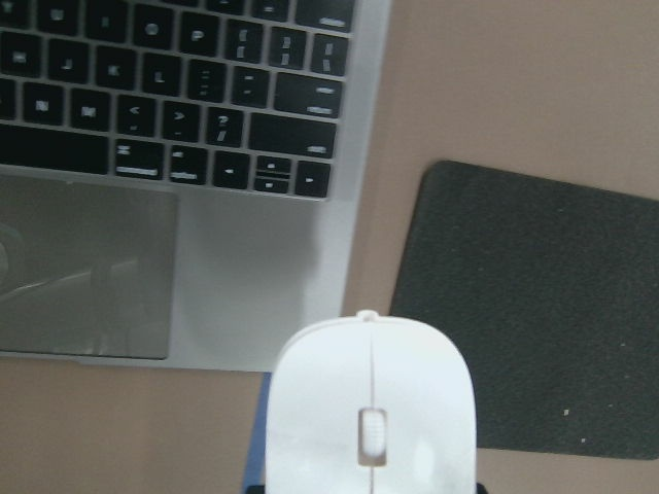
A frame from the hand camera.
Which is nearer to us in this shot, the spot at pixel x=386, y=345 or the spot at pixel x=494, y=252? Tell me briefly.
The spot at pixel x=386, y=345 sits closer.
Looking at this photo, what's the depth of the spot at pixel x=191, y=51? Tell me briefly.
It's 8.2in away.
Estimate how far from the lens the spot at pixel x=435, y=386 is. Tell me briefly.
About 4.8in from the camera.
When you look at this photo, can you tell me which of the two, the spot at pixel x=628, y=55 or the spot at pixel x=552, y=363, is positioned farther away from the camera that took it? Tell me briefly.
I'd go with the spot at pixel x=552, y=363.
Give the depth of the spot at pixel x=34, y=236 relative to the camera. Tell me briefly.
I'd say 8.6in.
